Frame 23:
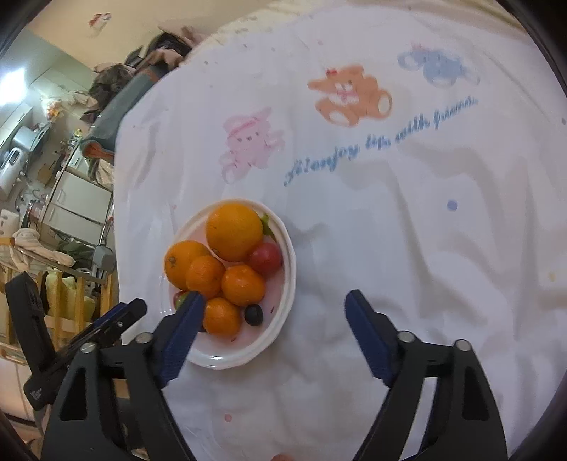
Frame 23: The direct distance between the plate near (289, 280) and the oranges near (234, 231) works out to 2.7 inches.
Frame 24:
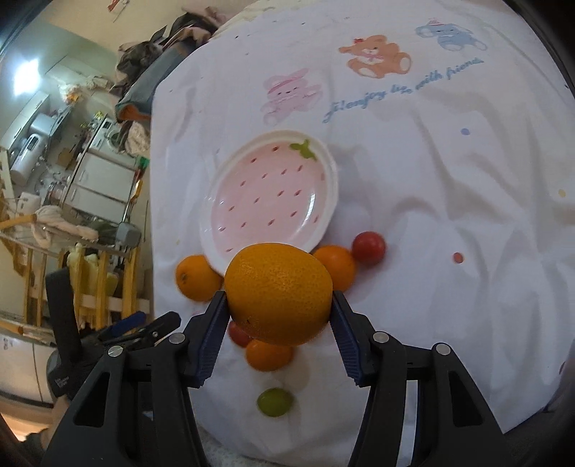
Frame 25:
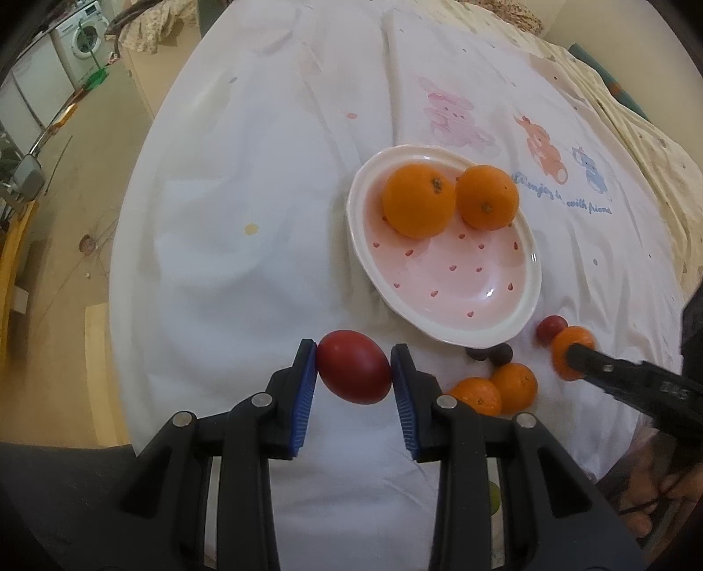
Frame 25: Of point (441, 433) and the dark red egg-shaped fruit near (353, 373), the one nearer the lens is point (441, 433).
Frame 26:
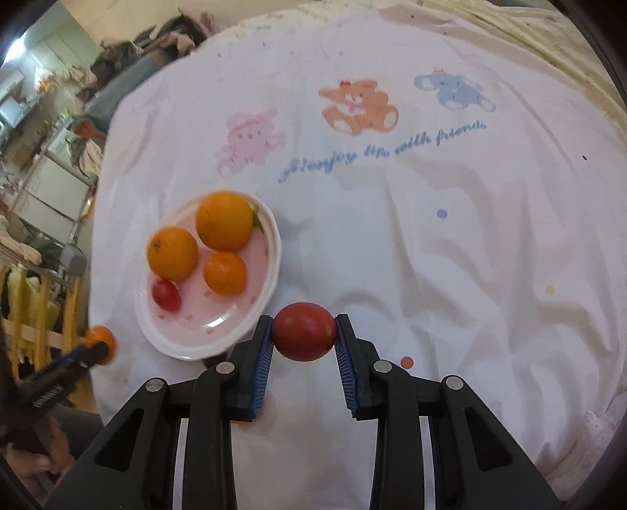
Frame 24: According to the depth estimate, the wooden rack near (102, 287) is 46.3 inches from the camera.
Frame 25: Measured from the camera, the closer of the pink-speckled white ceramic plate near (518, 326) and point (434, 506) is point (434, 506).
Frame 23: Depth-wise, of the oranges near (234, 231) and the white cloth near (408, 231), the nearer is the white cloth.
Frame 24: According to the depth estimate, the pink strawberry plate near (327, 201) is 8.5 inches from the camera.
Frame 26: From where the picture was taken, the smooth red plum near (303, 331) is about 4.0 inches away.
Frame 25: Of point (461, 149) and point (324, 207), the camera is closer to point (324, 207).
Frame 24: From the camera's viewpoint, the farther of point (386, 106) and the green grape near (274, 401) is point (386, 106).
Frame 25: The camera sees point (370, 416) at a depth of 6.5 inches.
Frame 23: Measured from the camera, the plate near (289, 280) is 7.5 inches away.
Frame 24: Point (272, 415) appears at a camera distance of 6.2 inches.
